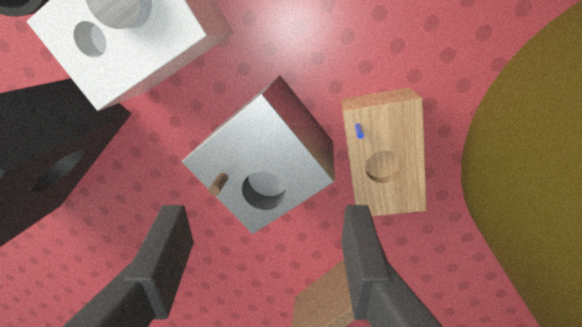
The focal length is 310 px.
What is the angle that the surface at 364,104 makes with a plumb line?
1°.
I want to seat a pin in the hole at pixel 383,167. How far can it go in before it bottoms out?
0.9 cm.
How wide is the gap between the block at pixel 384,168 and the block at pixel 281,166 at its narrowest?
1.0 cm.
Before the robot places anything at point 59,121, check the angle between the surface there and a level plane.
90°.
